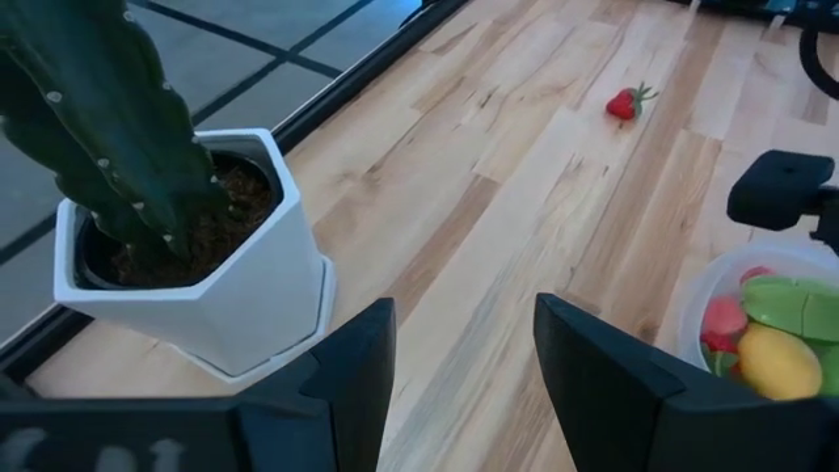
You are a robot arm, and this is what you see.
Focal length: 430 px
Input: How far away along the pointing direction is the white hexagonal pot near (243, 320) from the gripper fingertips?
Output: That'd be 11.9 cm.
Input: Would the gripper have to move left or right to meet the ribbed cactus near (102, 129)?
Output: The ribbed cactus near (102, 129)? left.
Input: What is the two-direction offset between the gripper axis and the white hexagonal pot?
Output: Shift it 11.6 cm to the left and 7.3 cm down.
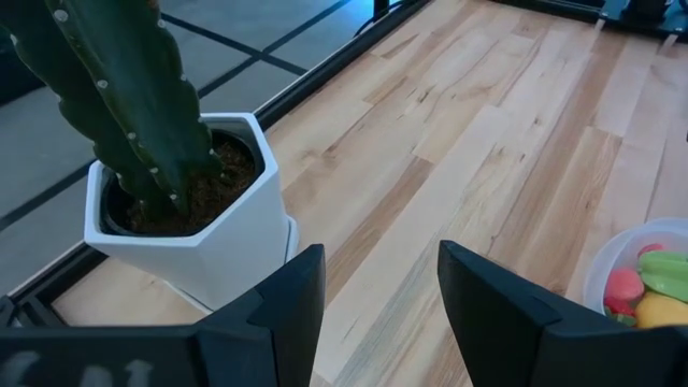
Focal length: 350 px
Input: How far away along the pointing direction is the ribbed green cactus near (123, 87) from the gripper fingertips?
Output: That'd be 8.2 cm.
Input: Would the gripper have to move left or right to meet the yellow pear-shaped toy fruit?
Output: The yellow pear-shaped toy fruit? right.
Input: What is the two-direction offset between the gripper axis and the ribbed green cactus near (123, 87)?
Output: Shift it 12.1 cm to the left and 4.8 cm up.
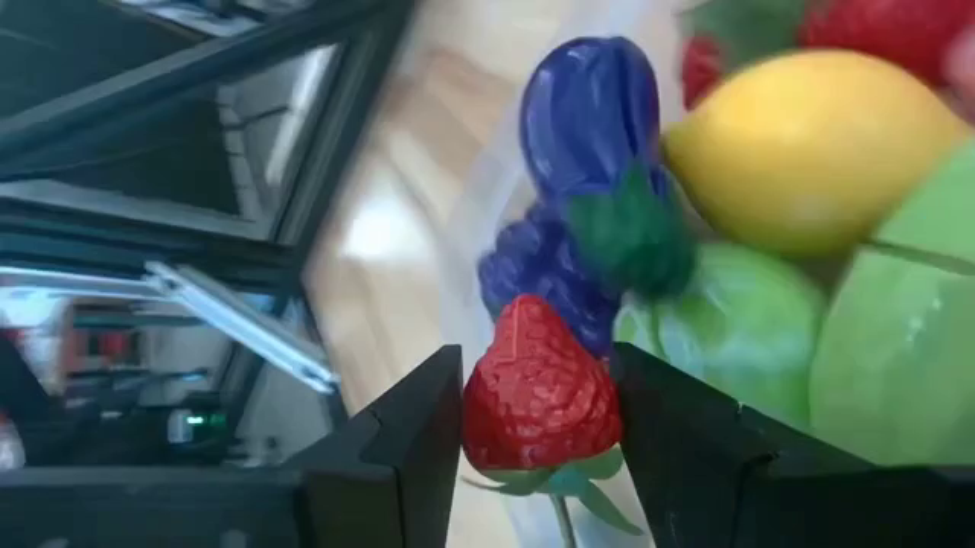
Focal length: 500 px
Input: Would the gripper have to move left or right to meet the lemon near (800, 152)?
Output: The lemon near (800, 152)? right.
